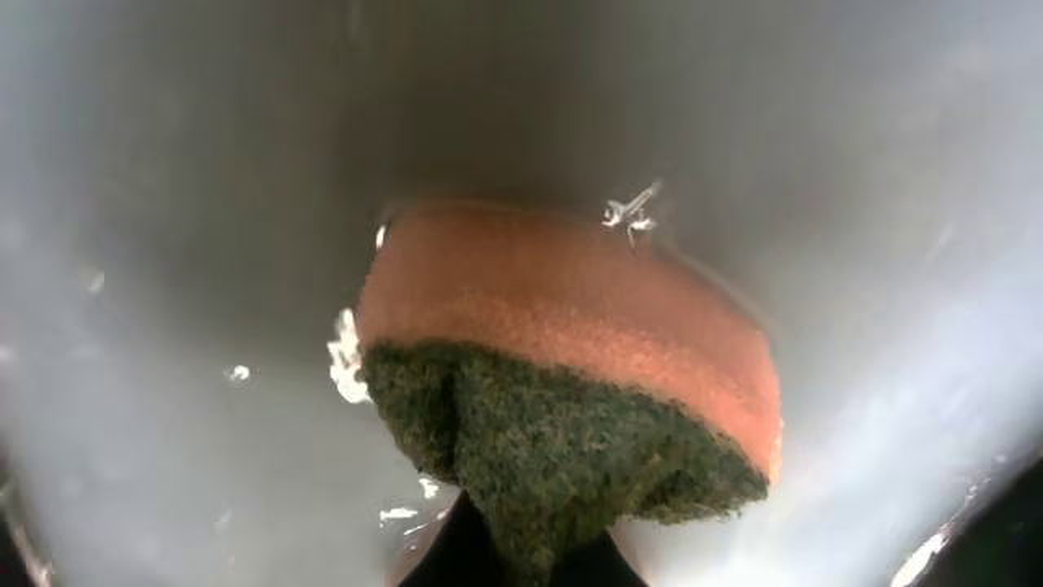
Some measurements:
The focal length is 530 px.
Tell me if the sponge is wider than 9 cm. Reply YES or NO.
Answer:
NO
